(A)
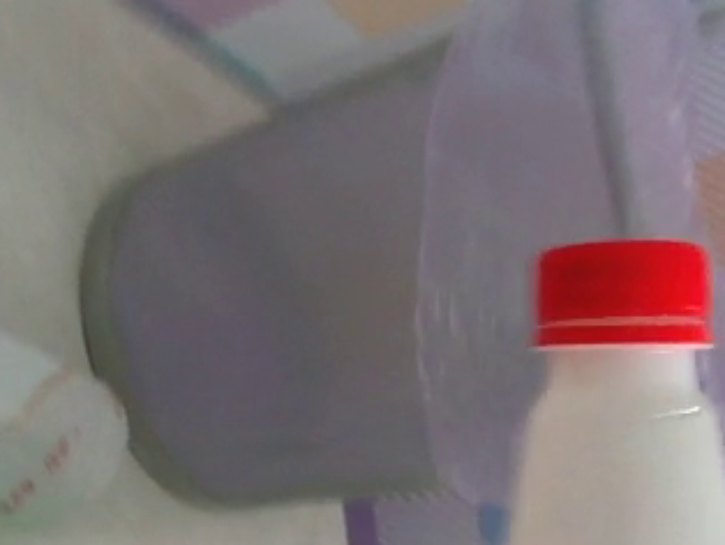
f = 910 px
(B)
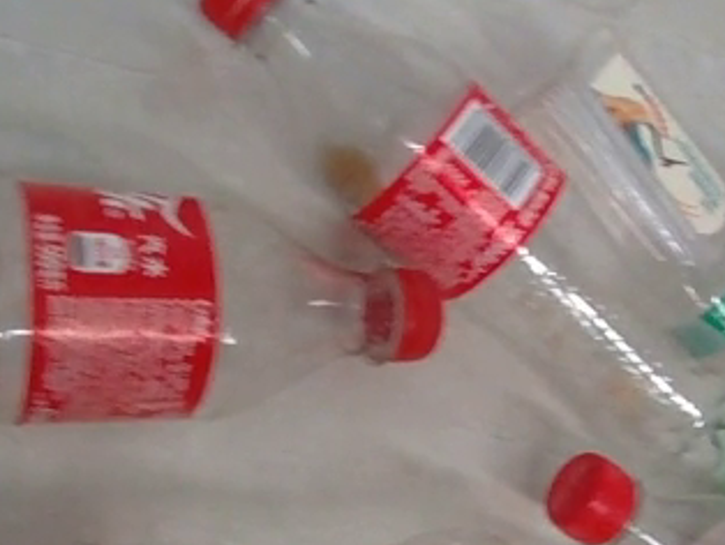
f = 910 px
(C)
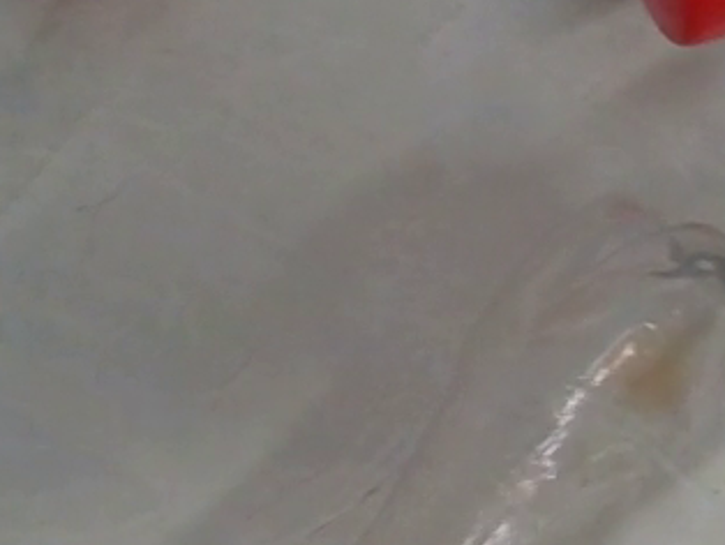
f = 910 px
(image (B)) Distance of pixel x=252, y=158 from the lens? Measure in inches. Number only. 12.7
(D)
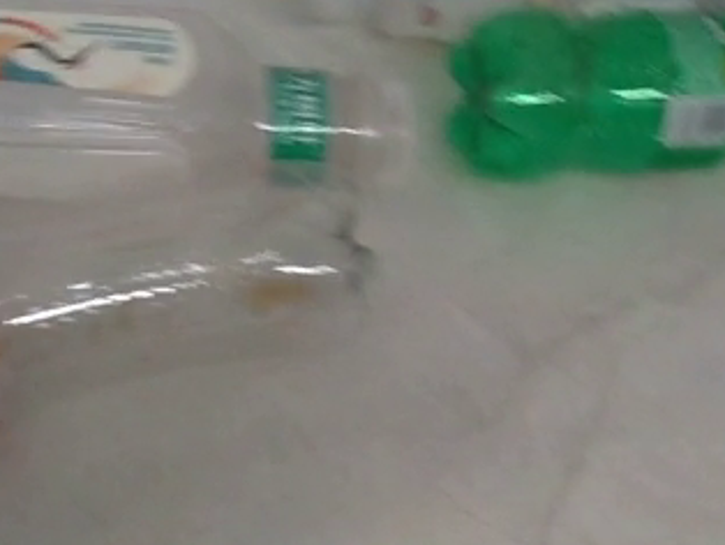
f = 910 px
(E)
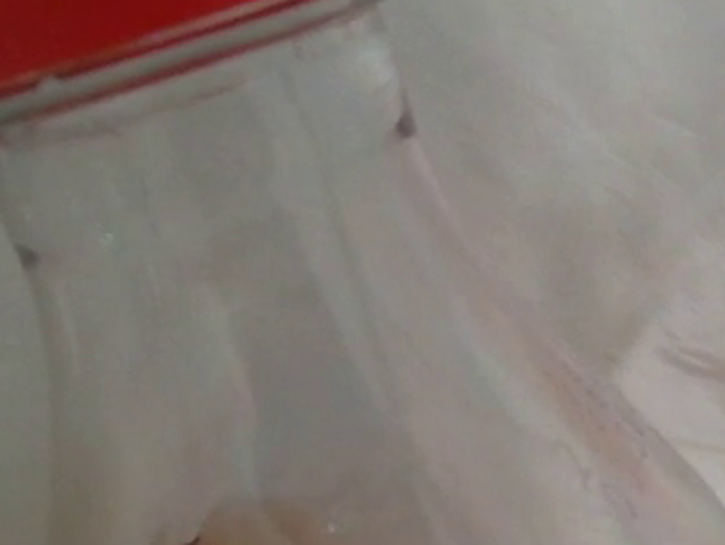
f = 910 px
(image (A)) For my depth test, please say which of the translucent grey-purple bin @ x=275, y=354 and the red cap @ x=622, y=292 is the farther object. translucent grey-purple bin
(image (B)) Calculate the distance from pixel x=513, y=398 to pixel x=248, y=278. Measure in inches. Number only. 5.7
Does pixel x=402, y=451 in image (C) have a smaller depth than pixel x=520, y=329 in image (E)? no
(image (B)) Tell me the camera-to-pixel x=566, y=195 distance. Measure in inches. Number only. 12.5
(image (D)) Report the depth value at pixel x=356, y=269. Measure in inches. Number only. 11.3
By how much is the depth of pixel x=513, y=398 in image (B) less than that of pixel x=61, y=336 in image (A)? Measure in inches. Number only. 4.3
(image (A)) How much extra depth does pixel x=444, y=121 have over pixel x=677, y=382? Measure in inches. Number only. 8.8
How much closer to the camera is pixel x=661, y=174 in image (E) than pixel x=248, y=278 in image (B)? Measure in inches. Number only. 3.0
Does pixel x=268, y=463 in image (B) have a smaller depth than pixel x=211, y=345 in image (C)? no
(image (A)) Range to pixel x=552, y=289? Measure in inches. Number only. 6.0
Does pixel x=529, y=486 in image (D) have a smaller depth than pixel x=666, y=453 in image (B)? yes
